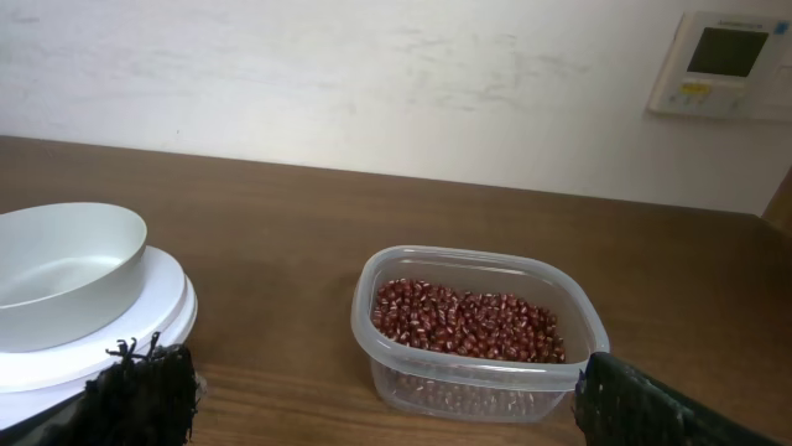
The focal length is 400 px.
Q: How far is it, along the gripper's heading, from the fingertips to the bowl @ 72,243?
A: The bowl @ 72,243: 7.8 inches.
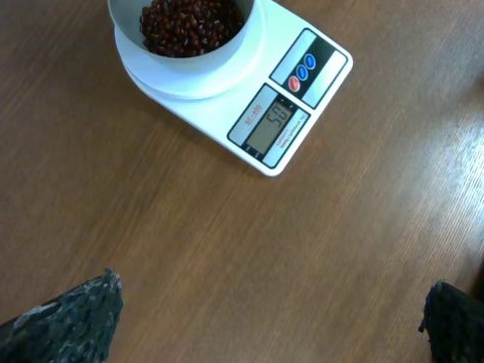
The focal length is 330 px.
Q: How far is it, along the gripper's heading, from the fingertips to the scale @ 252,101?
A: The scale @ 252,101: 9.8 inches.
